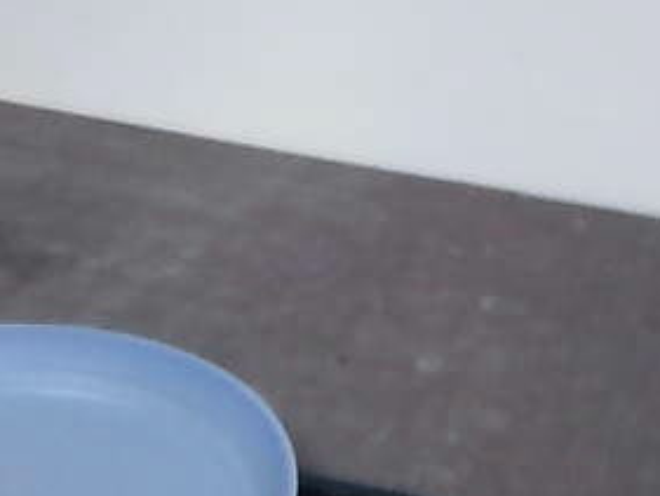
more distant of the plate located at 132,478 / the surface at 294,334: the surface at 294,334
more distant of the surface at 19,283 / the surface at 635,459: the surface at 19,283
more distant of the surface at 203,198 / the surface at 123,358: the surface at 203,198
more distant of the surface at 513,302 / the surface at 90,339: the surface at 513,302
